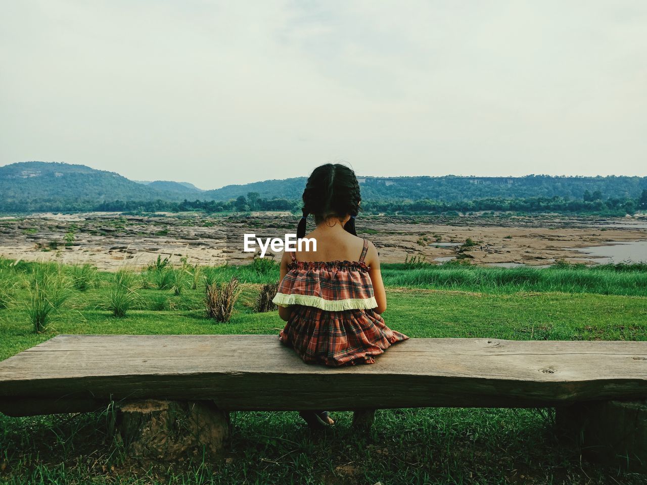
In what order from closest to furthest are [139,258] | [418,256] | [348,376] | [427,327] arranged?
[348,376] < [427,327] < [139,258] < [418,256]

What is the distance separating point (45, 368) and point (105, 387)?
1.30ft

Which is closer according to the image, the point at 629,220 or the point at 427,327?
the point at 427,327

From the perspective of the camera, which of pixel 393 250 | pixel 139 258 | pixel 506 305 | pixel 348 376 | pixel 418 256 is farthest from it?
pixel 393 250

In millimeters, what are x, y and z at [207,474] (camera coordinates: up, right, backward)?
(-1194, -597, -2477)

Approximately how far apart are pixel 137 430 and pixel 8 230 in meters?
35.2

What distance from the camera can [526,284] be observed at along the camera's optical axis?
10469 mm

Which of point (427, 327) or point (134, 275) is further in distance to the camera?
point (134, 275)

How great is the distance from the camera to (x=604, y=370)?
252cm

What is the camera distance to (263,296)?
752 centimetres

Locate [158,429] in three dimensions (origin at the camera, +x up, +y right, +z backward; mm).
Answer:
(-1001, -884, -2576)

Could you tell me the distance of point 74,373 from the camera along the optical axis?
8.26 ft

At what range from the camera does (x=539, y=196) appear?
62375 mm

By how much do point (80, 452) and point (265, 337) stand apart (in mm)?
1193

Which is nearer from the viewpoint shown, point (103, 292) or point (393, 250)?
point (103, 292)

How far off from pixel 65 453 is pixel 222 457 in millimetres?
841

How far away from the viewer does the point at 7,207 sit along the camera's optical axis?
65562 mm

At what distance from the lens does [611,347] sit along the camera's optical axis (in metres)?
2.88

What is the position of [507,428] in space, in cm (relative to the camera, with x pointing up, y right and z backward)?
(-115, 113, -297)

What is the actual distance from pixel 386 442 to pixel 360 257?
3.64ft

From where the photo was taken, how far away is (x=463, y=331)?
19.2 feet

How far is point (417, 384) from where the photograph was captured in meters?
2.43

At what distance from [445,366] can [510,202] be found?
60612 mm
